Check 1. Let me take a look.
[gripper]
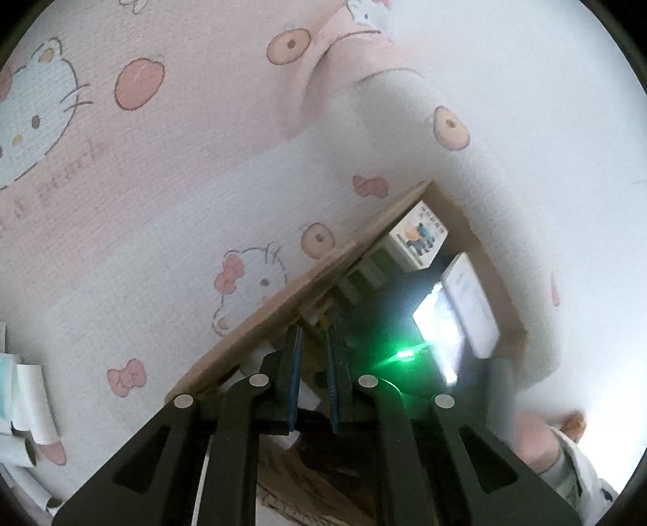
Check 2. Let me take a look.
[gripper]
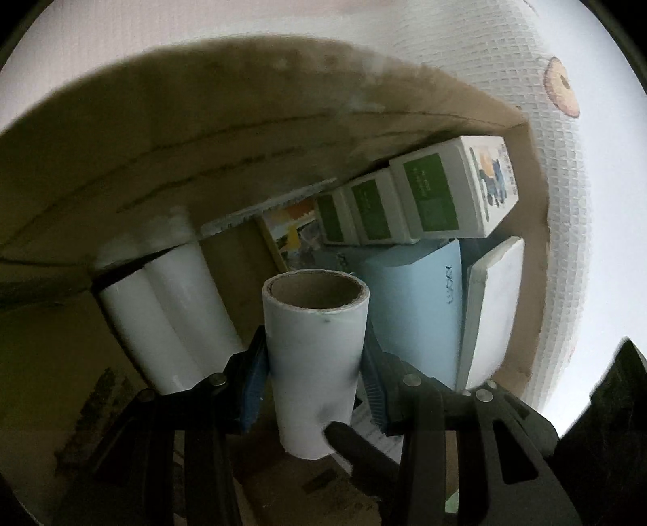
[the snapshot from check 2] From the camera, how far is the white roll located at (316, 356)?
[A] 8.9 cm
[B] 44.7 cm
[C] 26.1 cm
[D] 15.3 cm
[A] 8.9 cm
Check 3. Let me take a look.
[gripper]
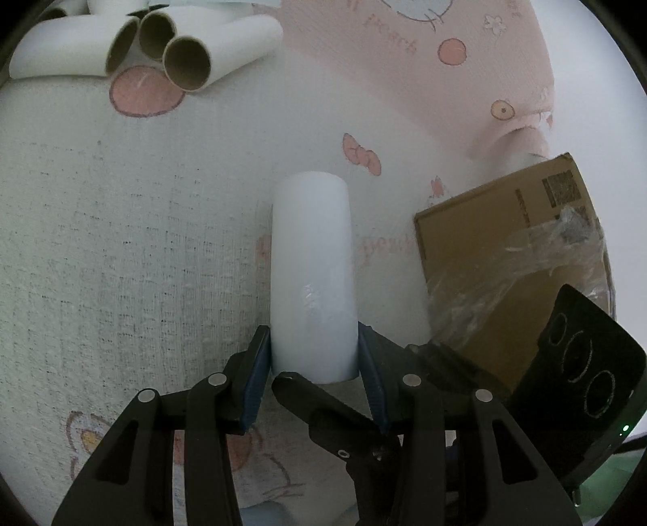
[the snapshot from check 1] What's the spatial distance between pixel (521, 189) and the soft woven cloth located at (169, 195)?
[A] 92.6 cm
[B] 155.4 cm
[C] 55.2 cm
[C] 55.2 cm
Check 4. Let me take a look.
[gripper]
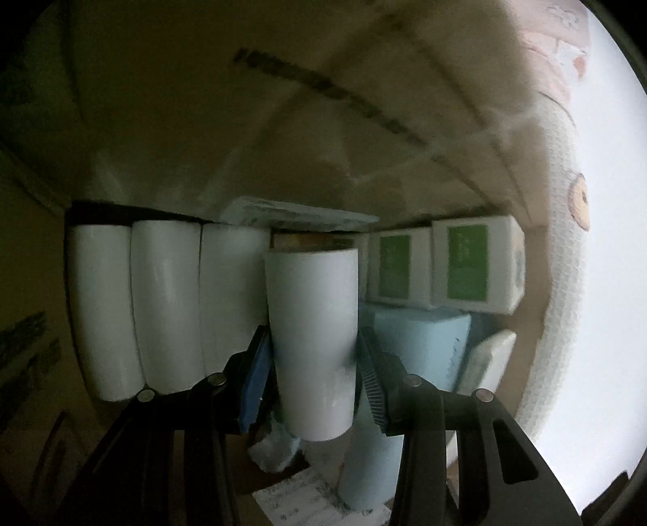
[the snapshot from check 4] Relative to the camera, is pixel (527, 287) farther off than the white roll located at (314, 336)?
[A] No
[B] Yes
[B] Yes
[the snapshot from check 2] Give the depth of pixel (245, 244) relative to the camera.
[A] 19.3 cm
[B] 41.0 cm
[A] 19.3 cm
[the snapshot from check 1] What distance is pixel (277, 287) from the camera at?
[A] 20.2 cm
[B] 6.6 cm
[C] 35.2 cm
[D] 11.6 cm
[C] 35.2 cm
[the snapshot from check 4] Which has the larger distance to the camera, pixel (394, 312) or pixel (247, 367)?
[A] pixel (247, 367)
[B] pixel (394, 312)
[B] pixel (394, 312)
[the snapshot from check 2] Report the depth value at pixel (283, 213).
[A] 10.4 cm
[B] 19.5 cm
[B] 19.5 cm
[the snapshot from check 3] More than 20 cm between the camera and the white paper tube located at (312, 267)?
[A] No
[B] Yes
[A] No
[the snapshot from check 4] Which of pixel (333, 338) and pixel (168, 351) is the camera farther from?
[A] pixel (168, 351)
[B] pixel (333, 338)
[A] pixel (168, 351)
